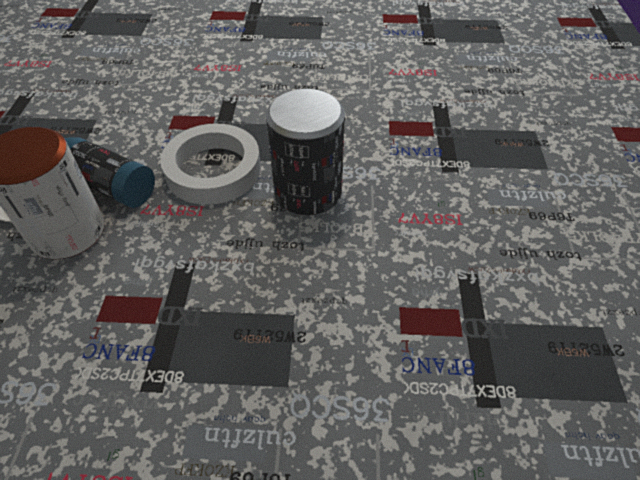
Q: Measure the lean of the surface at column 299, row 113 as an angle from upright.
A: 90°
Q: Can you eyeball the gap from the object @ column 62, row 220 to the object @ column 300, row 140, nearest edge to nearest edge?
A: 0.18 meters
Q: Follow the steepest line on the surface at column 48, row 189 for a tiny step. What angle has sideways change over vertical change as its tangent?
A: 0°
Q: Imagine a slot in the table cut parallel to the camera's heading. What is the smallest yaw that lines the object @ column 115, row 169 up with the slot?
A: 60°
